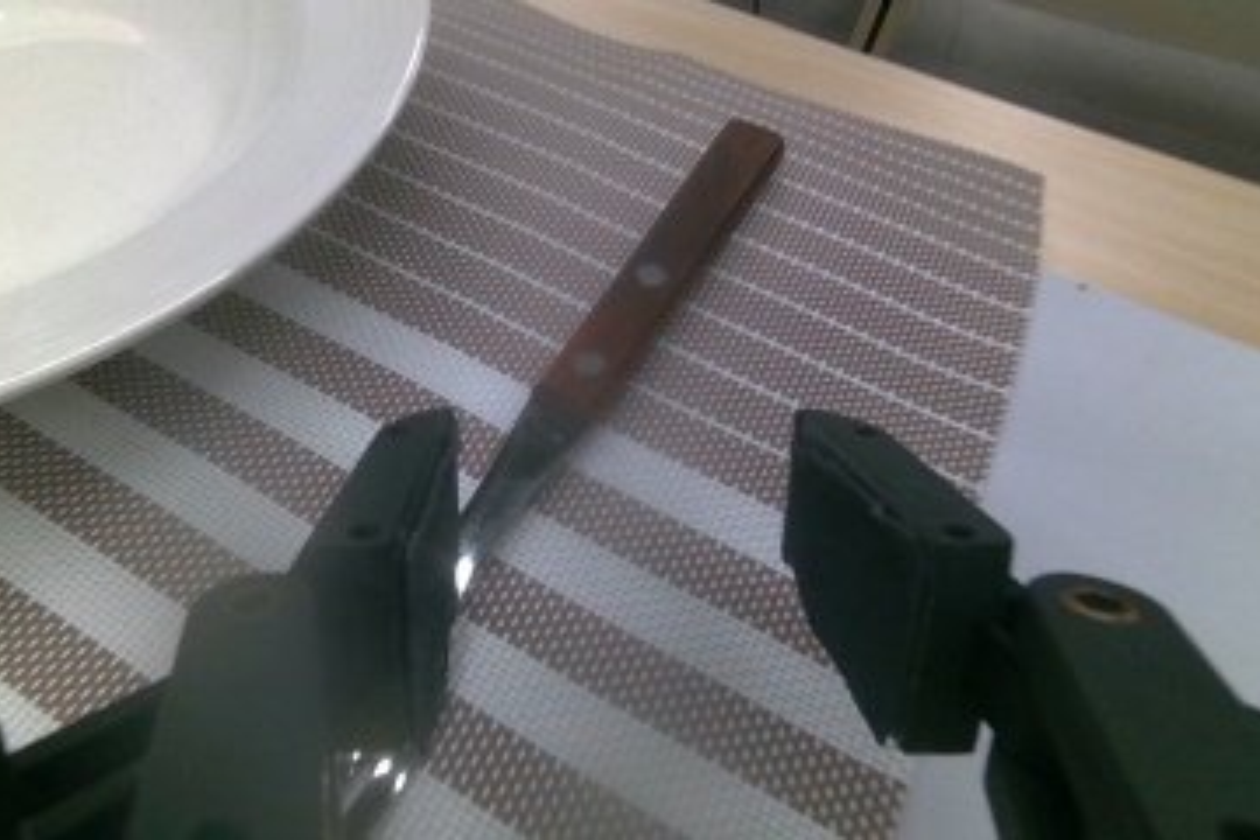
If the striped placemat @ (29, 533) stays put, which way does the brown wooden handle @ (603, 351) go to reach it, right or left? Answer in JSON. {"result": "left"}
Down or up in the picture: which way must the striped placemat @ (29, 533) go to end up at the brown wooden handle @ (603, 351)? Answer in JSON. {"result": "up"}
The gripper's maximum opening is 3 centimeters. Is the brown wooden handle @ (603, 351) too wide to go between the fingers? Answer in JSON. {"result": false}
